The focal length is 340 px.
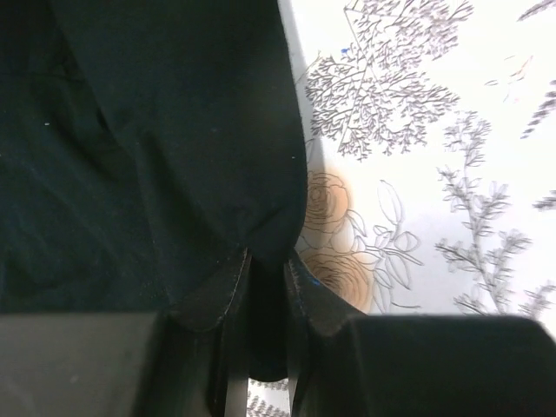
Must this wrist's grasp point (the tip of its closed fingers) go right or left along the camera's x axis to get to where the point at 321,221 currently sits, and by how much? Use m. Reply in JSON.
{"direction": "right", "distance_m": 0.024}

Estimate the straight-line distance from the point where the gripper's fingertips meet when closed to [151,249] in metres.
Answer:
0.06

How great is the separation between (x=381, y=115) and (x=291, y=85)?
1.56 inches

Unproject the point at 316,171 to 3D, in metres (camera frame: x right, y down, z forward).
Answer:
(0.020, -0.018, 0.151)

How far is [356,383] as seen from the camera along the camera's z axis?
0.03 meters

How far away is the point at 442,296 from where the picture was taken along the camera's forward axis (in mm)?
149

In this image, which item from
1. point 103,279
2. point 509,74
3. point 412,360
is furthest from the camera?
point 103,279

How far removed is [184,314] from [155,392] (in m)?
0.04

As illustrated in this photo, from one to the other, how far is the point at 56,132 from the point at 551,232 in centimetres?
22.4

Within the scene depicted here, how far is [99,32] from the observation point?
0.15 m

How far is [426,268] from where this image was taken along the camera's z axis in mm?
149

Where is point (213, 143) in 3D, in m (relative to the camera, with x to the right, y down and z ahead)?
(-0.025, -0.029, 0.146)

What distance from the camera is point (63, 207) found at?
17.3cm

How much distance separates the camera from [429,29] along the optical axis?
0.13 metres

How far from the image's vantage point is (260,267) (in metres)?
0.13

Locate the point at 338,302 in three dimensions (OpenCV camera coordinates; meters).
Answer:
(0.017, 0.023, 0.085)

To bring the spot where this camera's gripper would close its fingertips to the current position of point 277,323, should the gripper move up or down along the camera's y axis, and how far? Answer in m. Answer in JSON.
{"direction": "down", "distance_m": 0.027}

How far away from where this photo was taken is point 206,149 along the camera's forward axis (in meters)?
0.15

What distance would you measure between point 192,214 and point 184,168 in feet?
0.07

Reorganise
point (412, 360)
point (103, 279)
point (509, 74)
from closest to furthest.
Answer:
point (412, 360) < point (509, 74) < point (103, 279)

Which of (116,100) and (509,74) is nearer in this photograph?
(509,74)

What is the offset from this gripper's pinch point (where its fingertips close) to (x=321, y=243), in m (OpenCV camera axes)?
(0.024, -0.003, 0.007)

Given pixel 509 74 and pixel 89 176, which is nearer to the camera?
pixel 509 74

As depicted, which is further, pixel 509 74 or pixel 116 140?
pixel 116 140

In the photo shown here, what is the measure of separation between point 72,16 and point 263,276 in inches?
5.65

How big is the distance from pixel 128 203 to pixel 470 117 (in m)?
0.15

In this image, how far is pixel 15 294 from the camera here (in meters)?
0.19
